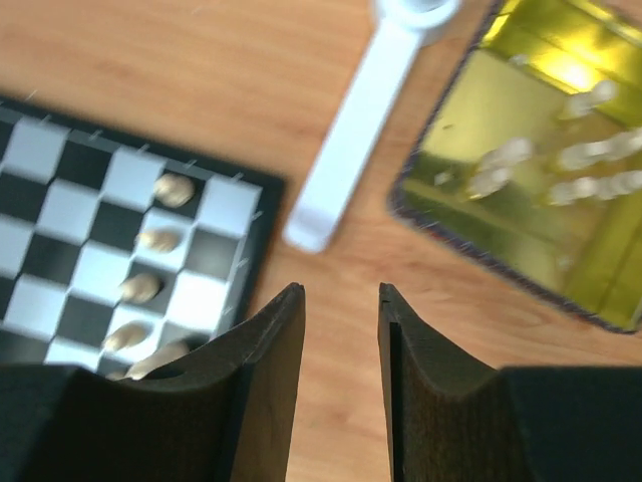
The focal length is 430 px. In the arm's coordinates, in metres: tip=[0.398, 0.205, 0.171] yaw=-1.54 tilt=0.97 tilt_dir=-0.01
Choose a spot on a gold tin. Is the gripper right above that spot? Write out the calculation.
Gold tin: pixel (588, 253)
Where the gripper would land: (338, 289)
Gap right in the picture ≈ 0.176 m
Gap up in the picture ≈ 0.026 m
Picture right, in the arm's axes = (cos(yaw), sin(yaw)) = (cos(-1.54), sin(-1.54)) = (0.031, -1.000)
Picture up, in the arm's axes = (-sin(yaw), cos(yaw)) = (1.000, 0.031)
Move = gap right × picture right + gap up × picture up = 0.176 × (0.031, -1.000) + 0.026 × (1.000, 0.031) = (0.031, -0.175) m
Goal = tip + move = (0.398, 0.205) + (0.031, -0.175) = (0.429, 0.030) m
Length of the move = √(0.031² + (-0.175)²) = 0.178 m
Lined up (within 0.02 m)? 0.178 ≥ 0.02, so no
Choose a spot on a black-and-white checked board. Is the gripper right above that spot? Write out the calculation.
Black-and-white checked board: pixel (47, 205)
Where the gripper would land: (338, 289)
Gap right in the picture ≈ -0.185 m
Gap up in the picture ≈ 0.053 m
Picture right, in the arm's axes = (cos(yaw), sin(yaw)) = (cos(-1.54), sin(-1.54)) = (0.031, -1.000)
Picture up, in the arm's axes = (-sin(yaw), cos(yaw)) = (1.000, 0.031)
Move = gap right × picture right + gap up × picture up = -0.185 × (0.031, -1.000) + 0.053 × (1.000, 0.031) = (0.047, 0.187) m
Goal = tip + move = (0.398, 0.205) + (0.047, 0.187) = (0.445, 0.392) m
Length of the move = √(0.047² + 0.187²) = 0.193 m
Lined up (within 0.02 m)? 0.193 ≥ 0.02, so no
